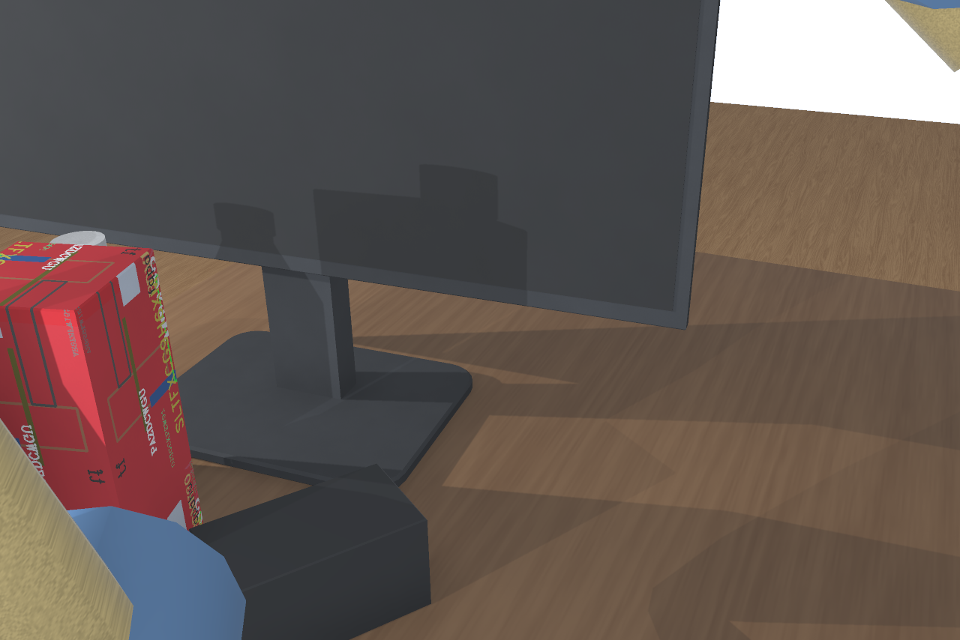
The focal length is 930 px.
**Which is nearer in depth, the monitor located at <364, 181> or the box located at <326, 558>?**
box

**What's nearer the camera in this picture, pixel <324, 332> or pixel <175, 258>?**
pixel <324, 332>

**With pixel <247, 560> as zero, what's the depth of pixel <2, 240>? Give it in millimeters. A rough figure will do.**
2610

**Guess how far pixel <108, 502> is from the lens. Give it in millimeters. A rough figure will do.**
438

**Range to pixel <117, 567>? Give it in millimeters. A rough figure will do.**
282

**The monitor located at <364, 181> is how far from the box located at <326, 558>? Give it in millimeters. A rough figure will do.**
244

**Can you tell how far pixel <185, 405> is from the camera? Give it in millimeters. A rough figure will do.**
690

**Please give distance of pixel <175, 258> from pixel <108, 502>. Give it in millimeters. A rough figure will do.**
2615

